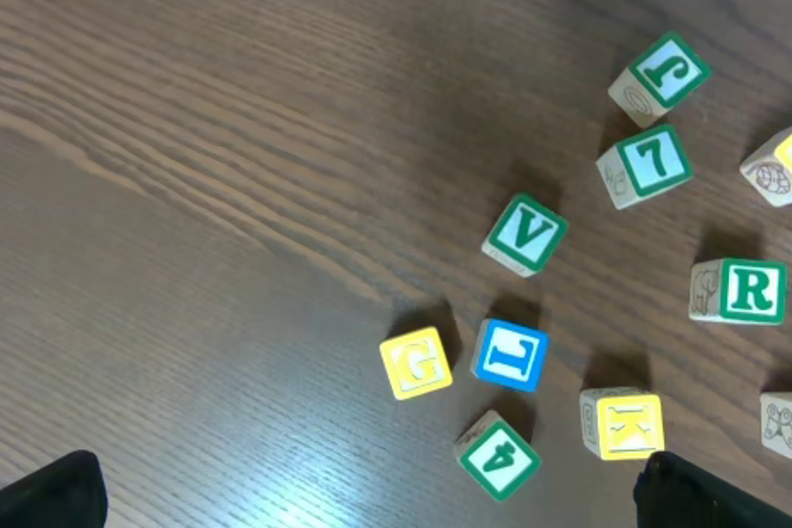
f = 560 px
[INFO] the blue block seen at (510, 351) left-right relation to gripper: right
[INFO] gripper tip distance to the yellow block seen at (413, 351): 18 cm
[INFO] the blue block seen at (510, 351) approach depth from the gripper tips: 16 cm
